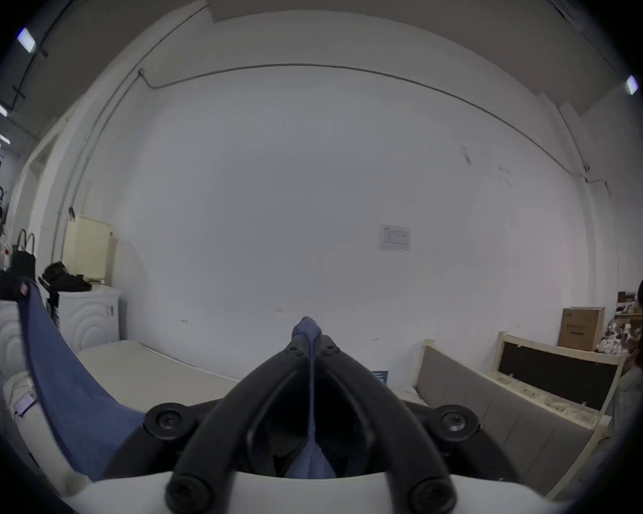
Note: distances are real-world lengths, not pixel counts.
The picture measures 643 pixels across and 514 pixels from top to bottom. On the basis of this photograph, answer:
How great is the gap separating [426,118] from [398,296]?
61.35 inches

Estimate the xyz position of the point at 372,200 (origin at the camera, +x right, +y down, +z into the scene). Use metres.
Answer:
(0.336, -0.371, 1.288)

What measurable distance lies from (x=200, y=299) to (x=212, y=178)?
0.85 metres

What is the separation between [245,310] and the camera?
1168 millimetres

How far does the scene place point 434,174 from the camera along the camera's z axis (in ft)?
4.39

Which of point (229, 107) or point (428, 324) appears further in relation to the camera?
point (229, 107)

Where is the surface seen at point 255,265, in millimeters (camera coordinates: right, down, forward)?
(-401, 53, 1203)

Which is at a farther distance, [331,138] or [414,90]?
[414,90]

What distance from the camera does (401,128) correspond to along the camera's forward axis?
137.3 cm

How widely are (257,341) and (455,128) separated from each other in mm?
2418

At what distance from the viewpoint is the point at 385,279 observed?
1.24 meters

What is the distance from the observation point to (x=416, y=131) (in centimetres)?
138.1

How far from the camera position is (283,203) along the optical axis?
1.25 meters

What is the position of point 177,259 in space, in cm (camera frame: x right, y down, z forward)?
(-99.1, 2.3, 118.3)

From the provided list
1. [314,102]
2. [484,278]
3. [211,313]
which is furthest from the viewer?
[314,102]

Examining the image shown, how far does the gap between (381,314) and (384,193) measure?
789 mm

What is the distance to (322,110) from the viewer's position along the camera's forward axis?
1.35 meters

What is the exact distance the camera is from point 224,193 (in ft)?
4.08

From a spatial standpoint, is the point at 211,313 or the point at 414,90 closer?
the point at 211,313

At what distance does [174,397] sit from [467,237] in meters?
2.07

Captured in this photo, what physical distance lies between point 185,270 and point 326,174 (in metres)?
1.15

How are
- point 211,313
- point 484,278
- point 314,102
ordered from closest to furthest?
point 211,313
point 484,278
point 314,102

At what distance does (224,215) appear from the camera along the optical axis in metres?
1.23
